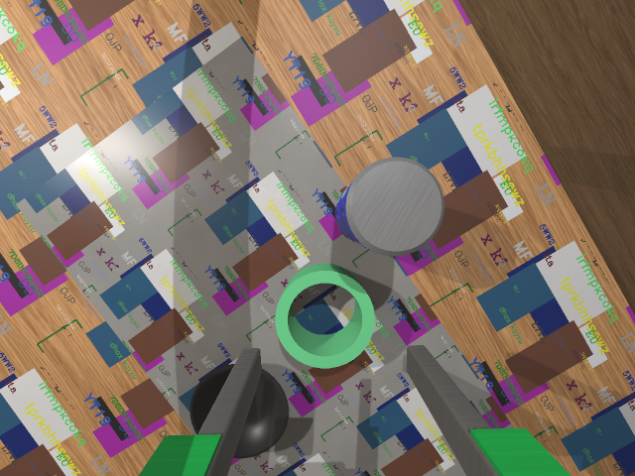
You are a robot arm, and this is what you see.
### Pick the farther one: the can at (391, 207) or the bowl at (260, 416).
bowl

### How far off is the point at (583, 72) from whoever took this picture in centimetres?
117

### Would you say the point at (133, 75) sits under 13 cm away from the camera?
No

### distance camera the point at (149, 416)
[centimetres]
30

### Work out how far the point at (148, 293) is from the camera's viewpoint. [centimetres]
29

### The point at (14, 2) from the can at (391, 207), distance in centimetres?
48

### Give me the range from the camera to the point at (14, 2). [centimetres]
27

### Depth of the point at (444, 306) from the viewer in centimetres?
29

